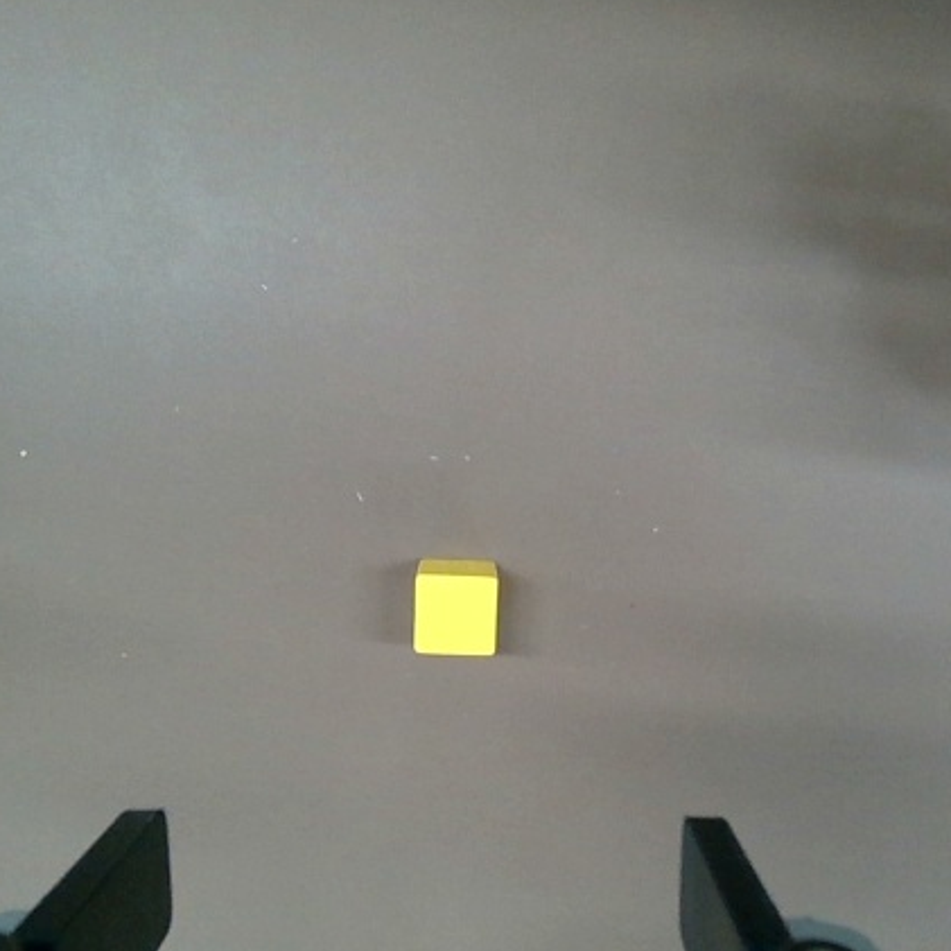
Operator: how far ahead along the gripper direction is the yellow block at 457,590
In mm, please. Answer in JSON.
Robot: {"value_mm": 364}
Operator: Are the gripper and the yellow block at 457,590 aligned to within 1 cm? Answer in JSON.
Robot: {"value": false}
